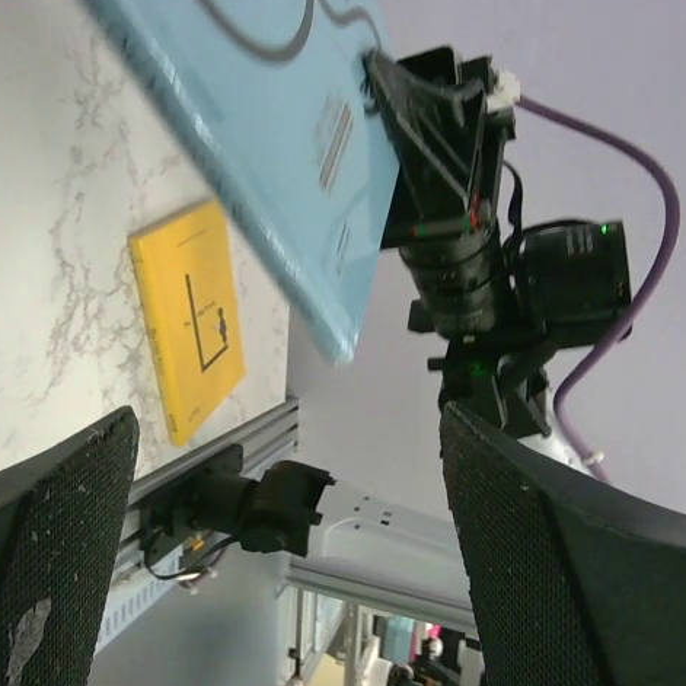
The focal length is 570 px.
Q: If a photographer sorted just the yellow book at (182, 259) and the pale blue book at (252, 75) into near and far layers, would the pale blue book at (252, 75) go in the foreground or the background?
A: The foreground
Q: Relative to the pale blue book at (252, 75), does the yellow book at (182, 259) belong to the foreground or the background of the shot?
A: The background
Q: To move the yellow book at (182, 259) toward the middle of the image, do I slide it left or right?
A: Right
